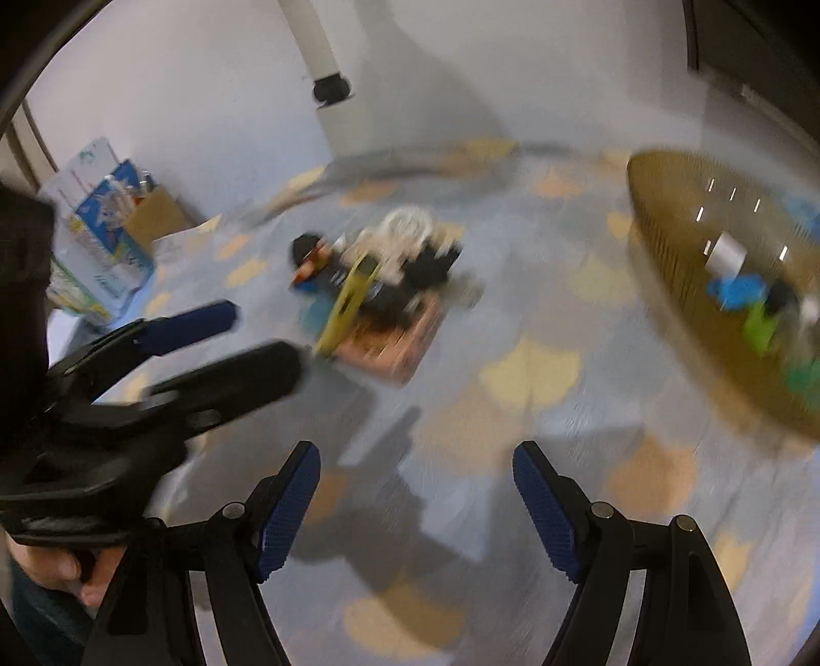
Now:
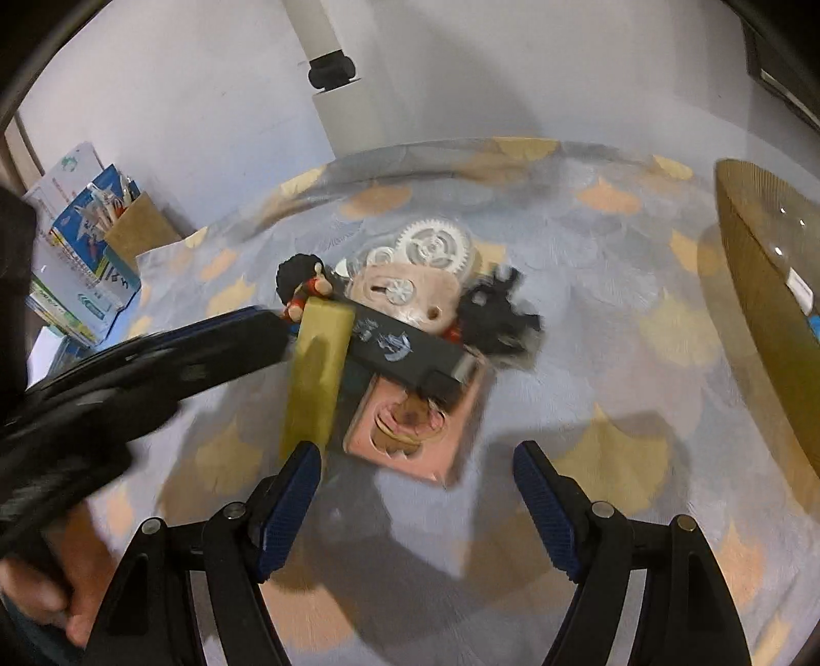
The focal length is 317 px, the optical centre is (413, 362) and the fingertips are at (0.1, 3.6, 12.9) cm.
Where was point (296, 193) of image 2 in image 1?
[301, 187]
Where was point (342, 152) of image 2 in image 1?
[339, 155]
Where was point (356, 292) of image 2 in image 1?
[349, 260]
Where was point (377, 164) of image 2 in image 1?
[368, 164]
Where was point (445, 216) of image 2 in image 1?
[419, 204]
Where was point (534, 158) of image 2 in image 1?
[496, 156]
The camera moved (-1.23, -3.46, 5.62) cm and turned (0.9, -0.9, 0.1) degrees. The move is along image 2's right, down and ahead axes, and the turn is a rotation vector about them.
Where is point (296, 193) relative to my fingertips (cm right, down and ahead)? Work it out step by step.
Same point in image 1: (301, 187)
Lens distortion: too large to triangulate
Depth by eye ≈ 22.8 cm
Right of the camera ≈ -9.9 cm
Down from the camera ≈ -14.4 cm
From the fingertips = (right, down, depth) − fingertips = (-9.9, -14.4, 22.8) − (0.1, 3.6, 12.9) = (-10.0, -18.0, 9.9) cm
Between the fingers? no
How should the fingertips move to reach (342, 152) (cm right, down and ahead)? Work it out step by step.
Same point in image 1: (339, 155)
Lens distortion: too large to triangulate
Depth by eye ≈ 21.1 cm
Right of the camera ≈ -5.8 cm
Down from the camera ≈ -17.0 cm
From the fingertips = (right, down, depth) − fingertips = (-5.8, -17.0, 21.1) − (0.1, 3.6, 12.9) = (-5.9, -20.6, 8.2) cm
Between the fingers? no
